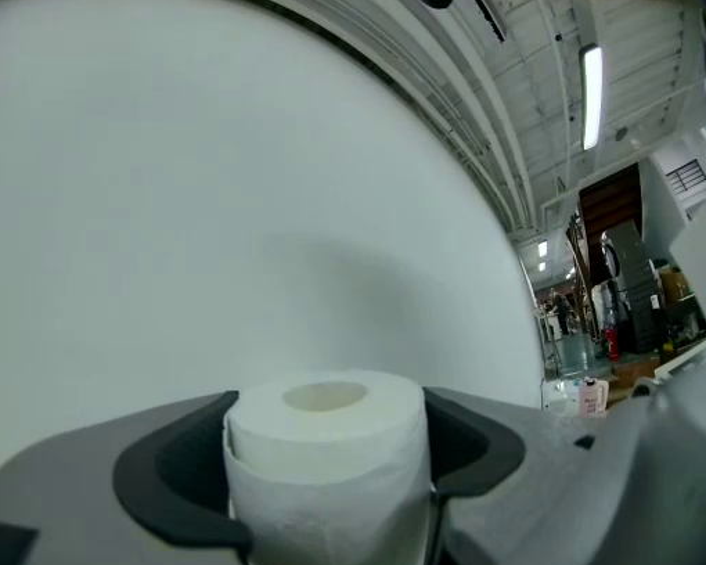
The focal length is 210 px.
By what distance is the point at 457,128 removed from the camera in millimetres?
1294

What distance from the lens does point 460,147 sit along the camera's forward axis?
139.6 cm

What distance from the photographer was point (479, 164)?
151.9cm

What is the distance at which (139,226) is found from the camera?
0.107 meters

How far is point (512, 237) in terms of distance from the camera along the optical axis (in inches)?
110.07

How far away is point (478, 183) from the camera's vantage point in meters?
1.831
